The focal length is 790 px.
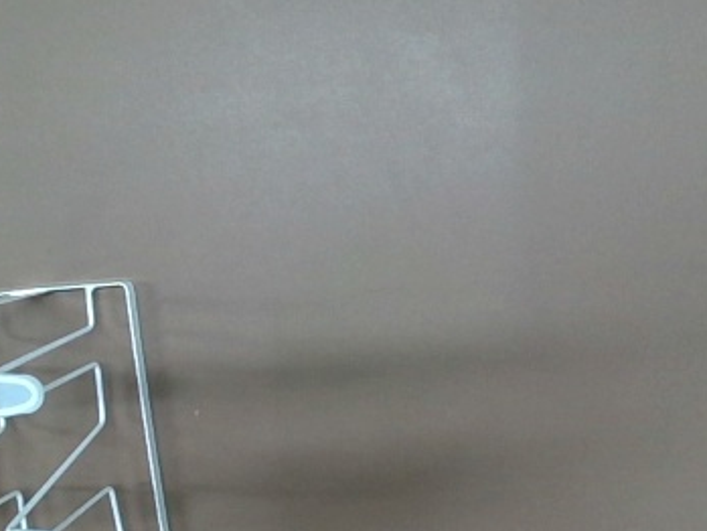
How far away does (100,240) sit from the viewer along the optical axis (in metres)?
0.526

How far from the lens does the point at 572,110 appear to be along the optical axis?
51.4 centimetres

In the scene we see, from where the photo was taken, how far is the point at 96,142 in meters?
0.520

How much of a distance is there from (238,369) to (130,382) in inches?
2.92

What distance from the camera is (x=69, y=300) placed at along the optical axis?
530 millimetres

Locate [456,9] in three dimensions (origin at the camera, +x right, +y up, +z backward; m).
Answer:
(0.066, 0.161, -0.510)

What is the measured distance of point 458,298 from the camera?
1.721 feet

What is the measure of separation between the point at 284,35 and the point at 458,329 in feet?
0.726

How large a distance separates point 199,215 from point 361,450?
19.3 centimetres

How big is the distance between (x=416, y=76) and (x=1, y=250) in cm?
29.7

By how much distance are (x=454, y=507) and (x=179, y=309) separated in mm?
234

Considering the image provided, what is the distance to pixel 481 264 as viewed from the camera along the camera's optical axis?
20.57 inches

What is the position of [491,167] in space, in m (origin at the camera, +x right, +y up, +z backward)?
(0.090, 0.063, -0.517)

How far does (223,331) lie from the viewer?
52.9 centimetres

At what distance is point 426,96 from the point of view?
0.515 metres

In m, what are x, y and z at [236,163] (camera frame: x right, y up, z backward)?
(-0.076, 0.066, -0.520)

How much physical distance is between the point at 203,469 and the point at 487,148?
0.949ft

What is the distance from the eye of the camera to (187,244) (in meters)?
0.525
